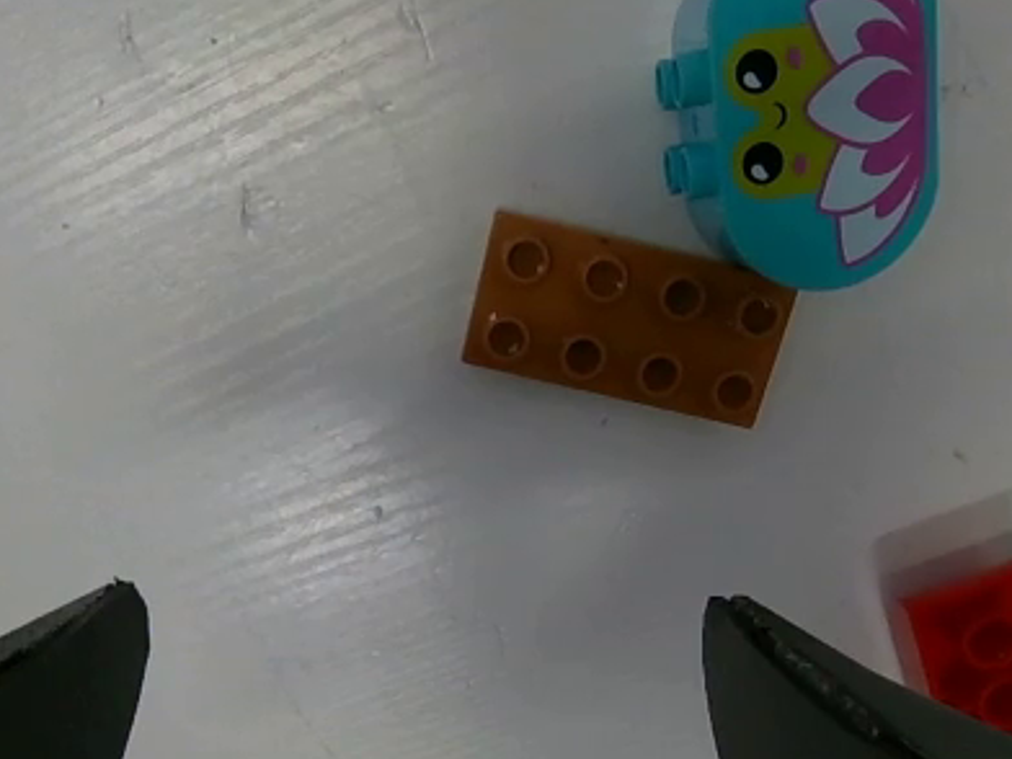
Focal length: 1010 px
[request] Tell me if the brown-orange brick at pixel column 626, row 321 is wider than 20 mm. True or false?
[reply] true
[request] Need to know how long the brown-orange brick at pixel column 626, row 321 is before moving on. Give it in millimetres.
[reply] roughly 63 mm
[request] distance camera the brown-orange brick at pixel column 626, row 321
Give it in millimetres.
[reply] roughly 207 mm
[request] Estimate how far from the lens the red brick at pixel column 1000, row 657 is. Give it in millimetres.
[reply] roughly 216 mm
